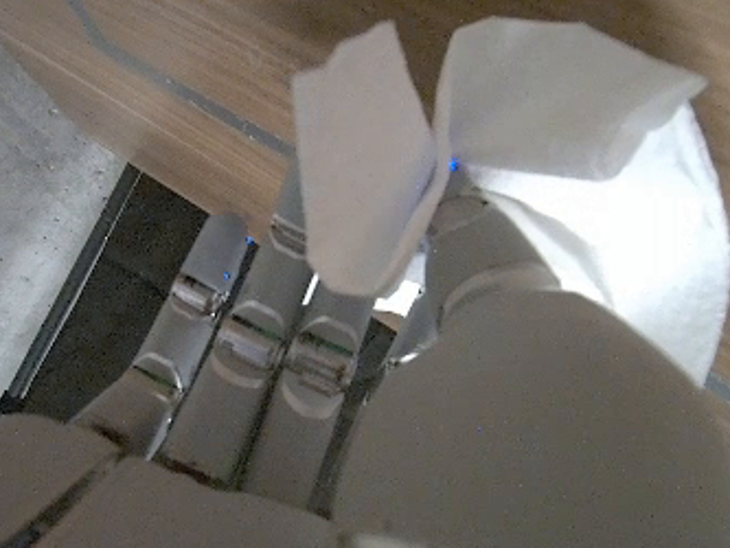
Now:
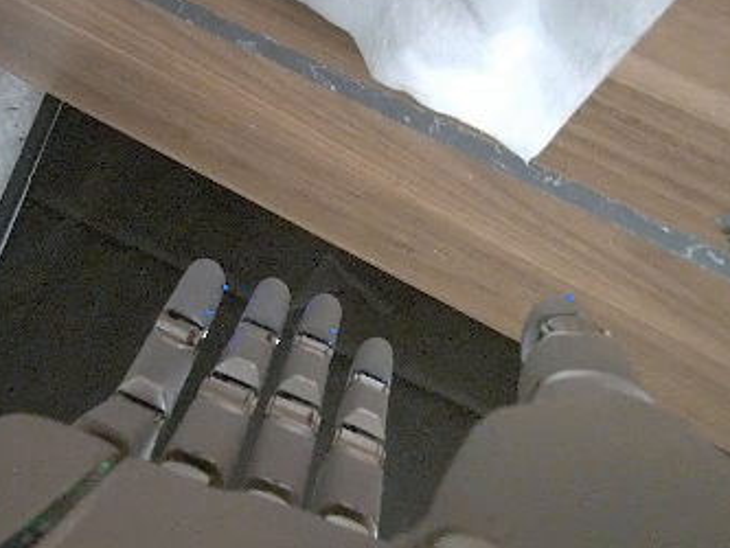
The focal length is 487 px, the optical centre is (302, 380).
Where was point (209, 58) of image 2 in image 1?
[270, 165]
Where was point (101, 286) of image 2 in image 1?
hidden
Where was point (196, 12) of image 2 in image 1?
[258, 131]
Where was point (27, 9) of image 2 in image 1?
[113, 104]
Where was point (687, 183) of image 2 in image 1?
out of view
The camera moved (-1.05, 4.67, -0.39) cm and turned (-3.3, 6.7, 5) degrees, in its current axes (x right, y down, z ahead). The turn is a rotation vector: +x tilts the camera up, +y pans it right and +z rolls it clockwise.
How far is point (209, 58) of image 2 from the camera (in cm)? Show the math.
In image 1: (270, 165)
Lens distortion: small, but non-square pixels can throw off triangulation
Depth by eye ≈ 31.7 cm
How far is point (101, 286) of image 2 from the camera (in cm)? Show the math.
In image 1: hidden, so can't triangulate
Depth by eye ≈ 57.7 cm
